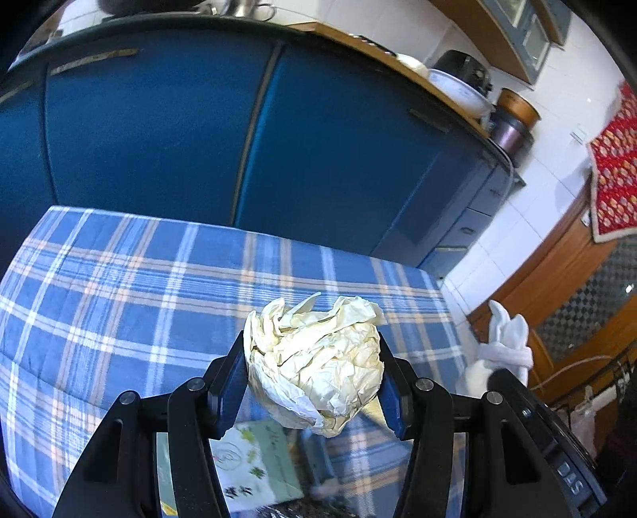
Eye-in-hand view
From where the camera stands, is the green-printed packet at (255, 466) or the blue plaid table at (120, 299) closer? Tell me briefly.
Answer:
The closer one is the green-printed packet.
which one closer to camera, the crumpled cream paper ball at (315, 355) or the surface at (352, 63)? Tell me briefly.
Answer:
The crumpled cream paper ball at (315, 355) is closer to the camera.
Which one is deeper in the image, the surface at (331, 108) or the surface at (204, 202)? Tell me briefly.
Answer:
The surface at (204, 202).
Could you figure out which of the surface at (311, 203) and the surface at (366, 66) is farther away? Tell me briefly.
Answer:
The surface at (311, 203) is deeper.
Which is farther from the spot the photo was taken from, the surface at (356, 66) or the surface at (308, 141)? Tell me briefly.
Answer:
It's the surface at (308, 141).
